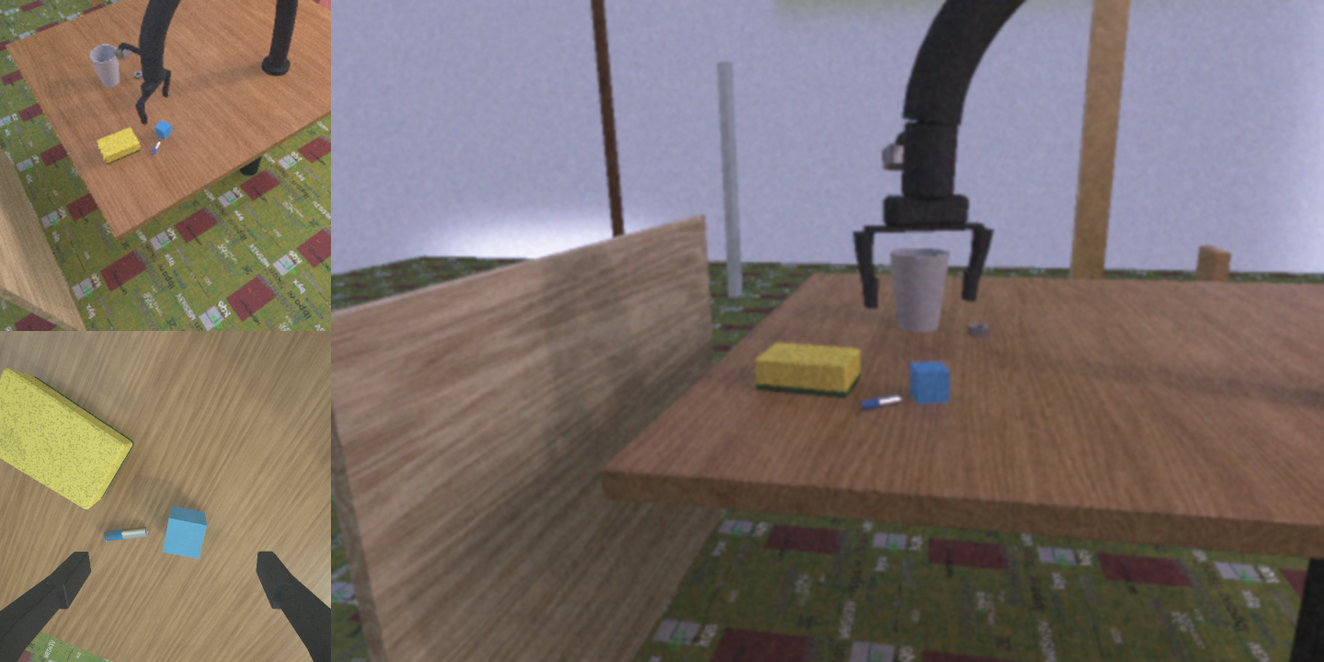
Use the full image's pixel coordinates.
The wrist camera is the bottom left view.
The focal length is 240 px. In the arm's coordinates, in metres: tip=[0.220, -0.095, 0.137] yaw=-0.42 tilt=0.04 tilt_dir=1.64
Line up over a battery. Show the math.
Battery: at (125, 533)
Spot straight below the gripper: (179, 521)
Offset right in the image ~ -0.056 m
Offset up in the image ~ -0.023 m
Image right, in the arm's axes = (cos(yaw), sin(yaw)) = (cos(-0.42), sin(-0.42)) = (0.913, -0.408)
Image up, in the arm's axes = (-sin(yaw), cos(yaw)) = (0.408, 0.913)
Move = offset right * image right + offset up * image up = -0.056 * (0.913, -0.408) + (-0.023) * (0.408, 0.913) = (-0.061, 0.002) m
Target = tip + move = (0.220, -0.095) + (-0.061, 0.002) = (0.159, -0.093) m
Length of the move = sqrt((-0.061)**2 + 0.002**2) = 0.061 m
Lined up before the move (within 0.02 m)? 0.061 >= 0.02, so no
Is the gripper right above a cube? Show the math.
Cube: at (185, 532)
Spot straight below the gripper: (179, 521)
Offset right in the image ~ 0.005 m
Offset up in the image ~ -0.011 m
Image right, in the arm's axes = (cos(yaw), sin(yaw)) = (cos(-0.42), sin(-0.42)) = (0.913, -0.408)
Image up, in the arm's axes = (-sin(yaw), cos(yaw)) = (0.408, 0.913)
Move = offset right * image right + offset up * image up = 0.005 * (0.913, -0.408) + (-0.011) * (0.408, 0.913) = (0.000, -0.012) m
Target = tip + move = (0.220, -0.095) + (0.000, -0.012) = (0.220, -0.107) m
Length of the move = sqrt(0.000**2 + (-0.012)**2) = 0.012 m
Lined up (within 0.02 m)? 0.012 < 0.02, so yes
